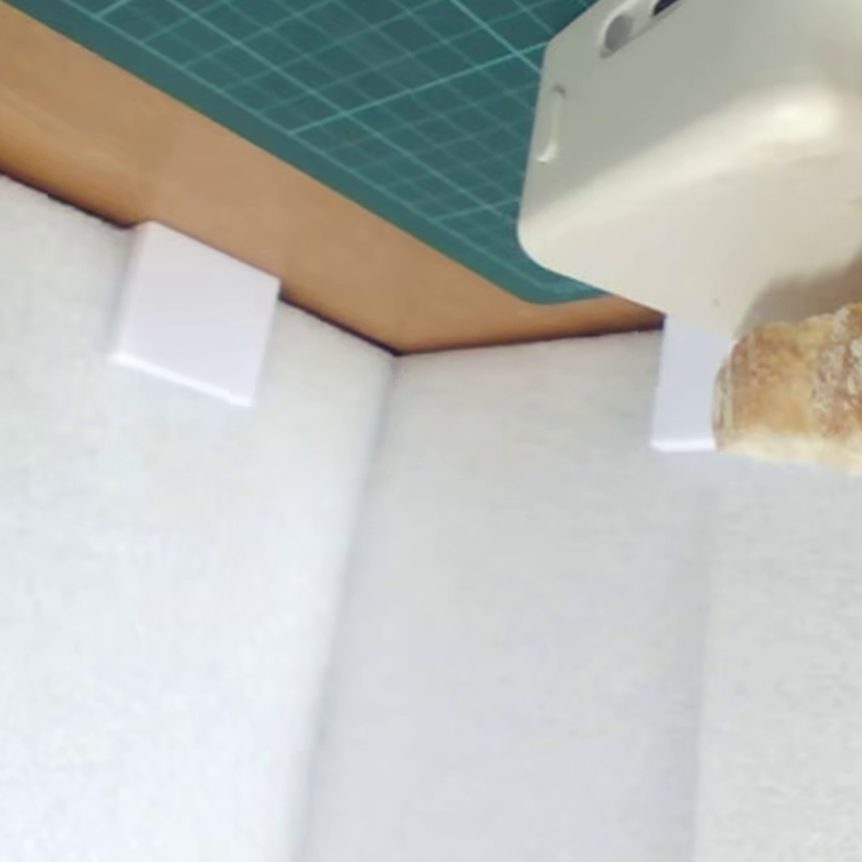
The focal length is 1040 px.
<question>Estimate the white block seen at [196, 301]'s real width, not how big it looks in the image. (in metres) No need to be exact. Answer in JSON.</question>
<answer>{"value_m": 0.08}</answer>
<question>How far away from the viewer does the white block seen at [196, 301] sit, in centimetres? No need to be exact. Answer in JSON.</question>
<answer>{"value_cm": 50}</answer>
